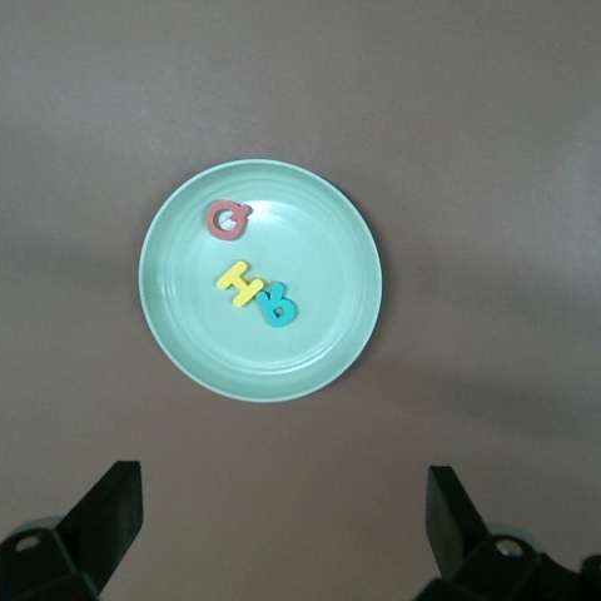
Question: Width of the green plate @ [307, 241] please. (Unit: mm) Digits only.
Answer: 197

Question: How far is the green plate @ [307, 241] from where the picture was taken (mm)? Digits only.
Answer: 402

